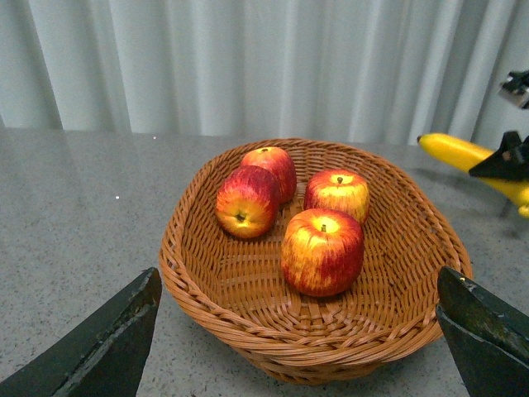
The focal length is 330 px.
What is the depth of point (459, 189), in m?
0.49
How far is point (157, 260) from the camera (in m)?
0.34
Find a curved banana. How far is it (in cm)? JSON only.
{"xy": [459, 153], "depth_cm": 44.2}
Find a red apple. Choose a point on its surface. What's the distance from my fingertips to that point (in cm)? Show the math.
Where the fingertips would meet: pixel (293, 272), depth ≈ 10.2 cm
Red apple: pixel (246, 207), depth ≈ 32.0 cm
Ahead = object depth - fingertip depth = 32.0 - 10.2 = 21.8 cm
Right of the fingertips ≈ -2.6 cm
Down from the fingertips ≈ -1.8 cm
Straight-line distance = sqrt(ahead^2 + right^2 + down^2) = sqrt(21.8^2 + (-2.6)^2 + (-1.8)^2) = 22.0 cm
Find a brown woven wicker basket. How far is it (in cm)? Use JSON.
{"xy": [225, 280], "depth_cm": 29.5}
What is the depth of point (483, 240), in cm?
37.7
